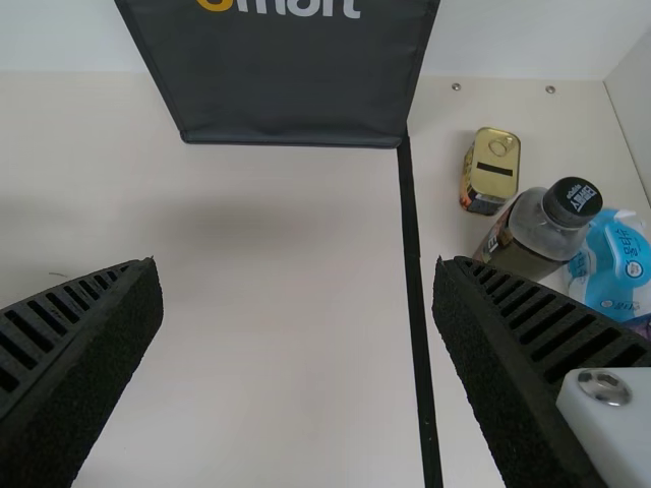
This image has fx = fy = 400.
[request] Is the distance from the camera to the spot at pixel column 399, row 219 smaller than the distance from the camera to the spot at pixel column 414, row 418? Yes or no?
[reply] No
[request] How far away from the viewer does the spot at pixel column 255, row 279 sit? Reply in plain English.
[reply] Looking through the camera, the spot at pixel column 255, row 279 is about 18.2 inches away.
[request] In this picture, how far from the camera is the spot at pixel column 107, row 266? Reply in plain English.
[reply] The spot at pixel column 107, row 266 appears at a camera distance of 18.4 inches.
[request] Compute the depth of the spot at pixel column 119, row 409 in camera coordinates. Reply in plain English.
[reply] Measured from the camera, the spot at pixel column 119, row 409 is 15.7 inches away.
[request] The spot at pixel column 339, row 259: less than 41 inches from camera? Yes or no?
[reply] Yes
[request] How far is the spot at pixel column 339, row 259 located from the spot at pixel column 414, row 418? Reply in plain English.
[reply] From the spot at pixel column 339, row 259 to the spot at pixel column 414, row 418 it is 7.4 inches.
